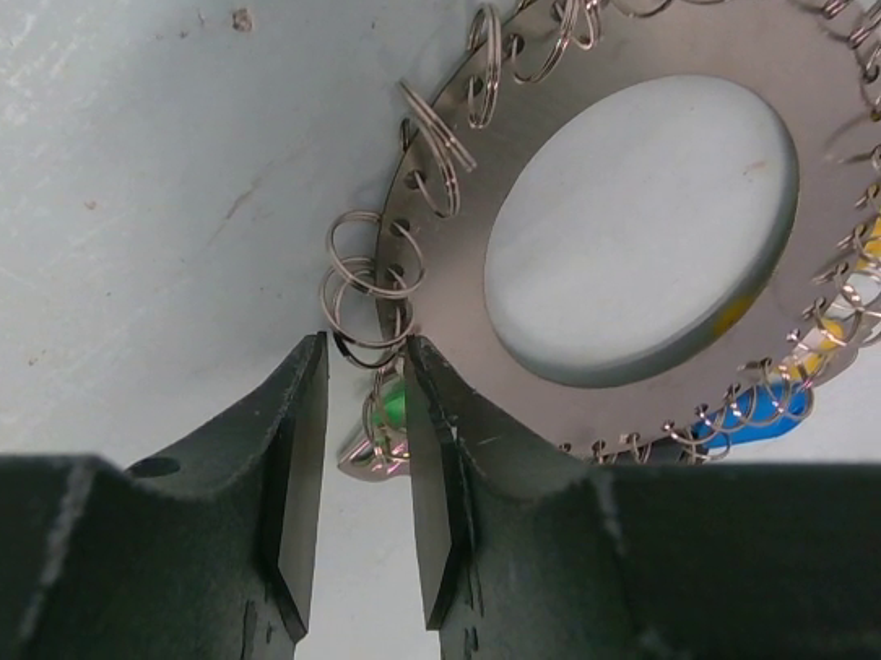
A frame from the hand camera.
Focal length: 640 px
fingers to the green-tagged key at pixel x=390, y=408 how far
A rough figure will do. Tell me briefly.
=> Right now, the green-tagged key at pixel x=390, y=408 is 29 millimetres from the gripper tips.
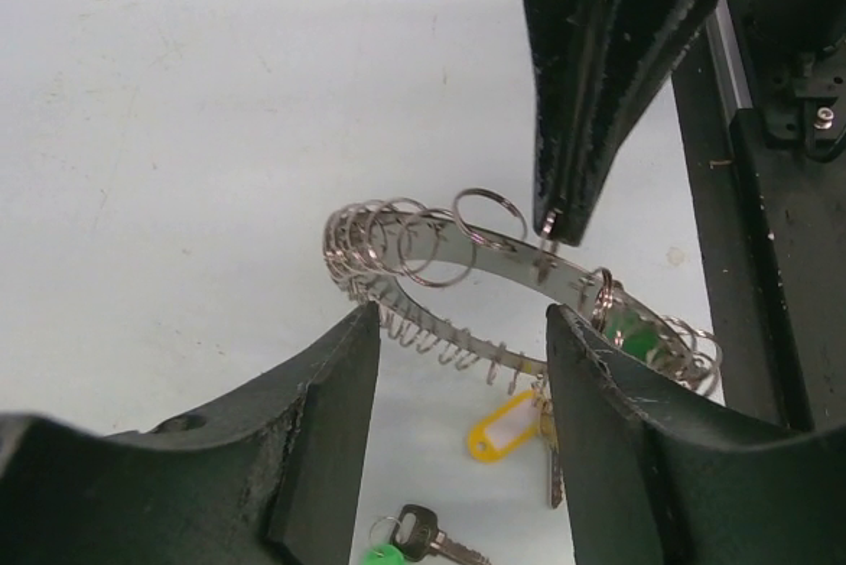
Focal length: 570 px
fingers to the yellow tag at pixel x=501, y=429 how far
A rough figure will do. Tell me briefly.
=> Right now, the yellow tag at pixel x=501, y=429 is 170 millimetres from the gripper tips.
